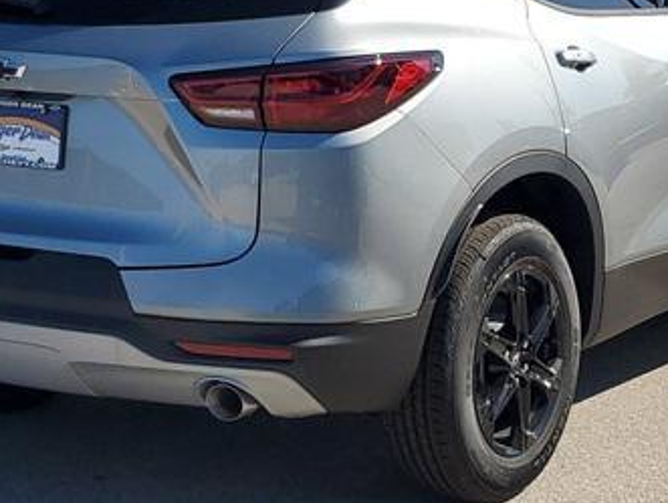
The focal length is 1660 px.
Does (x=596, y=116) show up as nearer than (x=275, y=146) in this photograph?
No

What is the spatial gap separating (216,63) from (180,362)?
744 millimetres

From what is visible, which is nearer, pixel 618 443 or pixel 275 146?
pixel 275 146

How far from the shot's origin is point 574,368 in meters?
4.92

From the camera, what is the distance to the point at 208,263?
13.5 ft

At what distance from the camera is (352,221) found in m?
4.09

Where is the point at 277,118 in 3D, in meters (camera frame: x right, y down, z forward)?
(-0.14, -0.33, 4.06)

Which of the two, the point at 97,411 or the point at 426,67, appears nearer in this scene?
the point at 426,67

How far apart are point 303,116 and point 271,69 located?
14 cm

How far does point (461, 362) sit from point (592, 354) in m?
2.06

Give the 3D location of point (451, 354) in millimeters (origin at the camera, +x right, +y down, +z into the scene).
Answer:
(308, 271, 4379)

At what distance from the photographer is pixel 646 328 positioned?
22.2 ft

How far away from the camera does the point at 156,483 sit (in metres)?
4.94

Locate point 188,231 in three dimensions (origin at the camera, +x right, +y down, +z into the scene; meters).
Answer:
(-0.36, -0.05, 4.12)

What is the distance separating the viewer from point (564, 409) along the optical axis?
4905 mm

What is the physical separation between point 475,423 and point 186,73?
1253mm

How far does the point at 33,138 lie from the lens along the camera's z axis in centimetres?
431

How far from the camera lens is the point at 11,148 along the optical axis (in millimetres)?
4342

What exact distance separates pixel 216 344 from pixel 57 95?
30.2 inches

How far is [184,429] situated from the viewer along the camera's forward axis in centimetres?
544

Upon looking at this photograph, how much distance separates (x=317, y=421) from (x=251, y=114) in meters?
1.68
